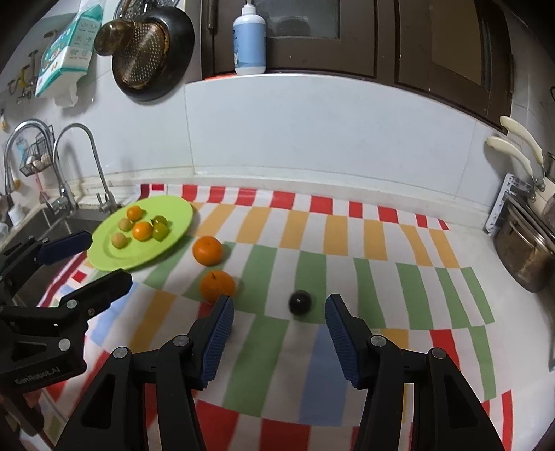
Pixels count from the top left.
which farther the spot at x=372, y=313 vs the spot at x=288, y=358: spot at x=372, y=313
the spot at x=202, y=221 z-depth (inches): 14.7
distance camera to the spot at x=199, y=172 (inches): 17.8
distance between the spot at x=199, y=172 and the spot at x=154, y=228 (inches): 7.3
the spot at x=263, y=177 camera distance (inches): 16.8
the spot at x=201, y=314 observed depth (inches): 8.7
the spot at x=202, y=221 to the spot at x=263, y=177 straight line (inches): 5.8
